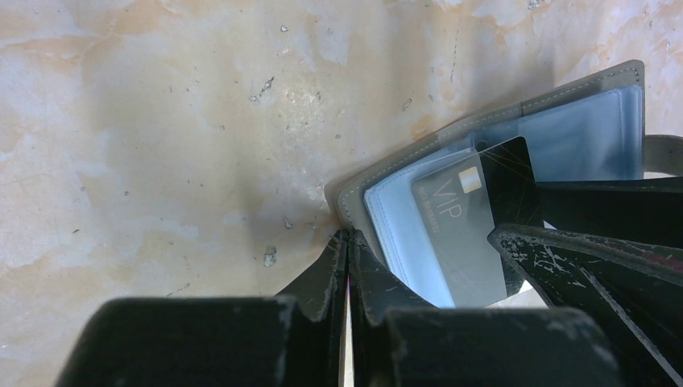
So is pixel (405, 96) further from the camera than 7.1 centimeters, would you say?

Yep.

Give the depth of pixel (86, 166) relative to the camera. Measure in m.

Approximately 0.105 meters.

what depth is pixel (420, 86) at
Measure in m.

Maybe 0.151 meters.

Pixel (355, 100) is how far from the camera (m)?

Around 0.139 meters.

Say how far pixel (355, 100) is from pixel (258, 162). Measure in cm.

~4.6 centimeters

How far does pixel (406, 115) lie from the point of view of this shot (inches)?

Around 6.0 inches.

